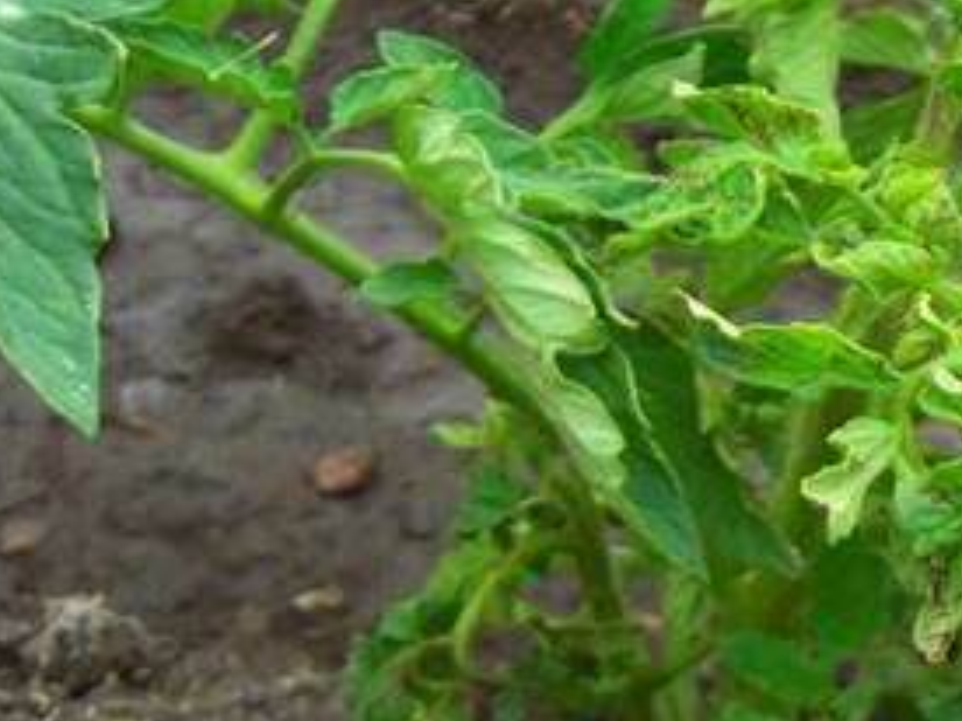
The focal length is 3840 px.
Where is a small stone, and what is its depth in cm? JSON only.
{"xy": [85, 645], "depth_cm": 81.0}
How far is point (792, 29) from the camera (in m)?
0.64
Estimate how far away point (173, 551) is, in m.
0.85
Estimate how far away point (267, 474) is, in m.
0.88
